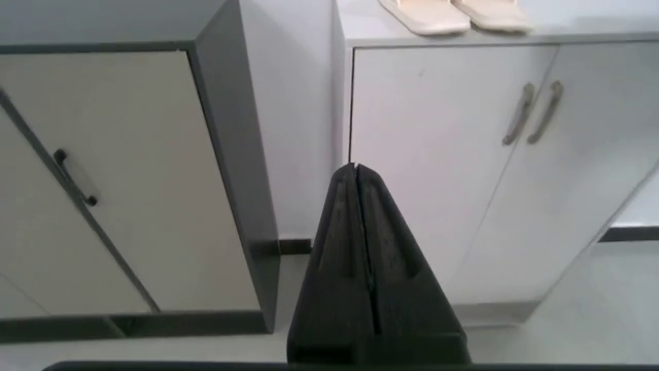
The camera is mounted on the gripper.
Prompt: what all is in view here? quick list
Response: two cabinets, cream slip-on footwear, floor, wall, black gripper

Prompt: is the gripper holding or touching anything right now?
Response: No, it looks empty and isn't touching anything.

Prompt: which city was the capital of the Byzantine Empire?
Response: Constantinople

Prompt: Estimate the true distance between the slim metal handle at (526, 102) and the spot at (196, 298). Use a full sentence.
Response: The Euclidean distance from the slim metal handle at (526, 102) to the spot at (196, 298) measures 69.1 cm.

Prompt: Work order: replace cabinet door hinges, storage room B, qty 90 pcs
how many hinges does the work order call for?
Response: 90 pcs

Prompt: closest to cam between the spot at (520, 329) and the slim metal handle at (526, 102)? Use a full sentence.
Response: Of the spot at (520, 329) and the slim metal handle at (526, 102), the lower depth value goes to the slim metal handle at (526, 102).

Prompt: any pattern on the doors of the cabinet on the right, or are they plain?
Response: They're plain white with no visible pattern.

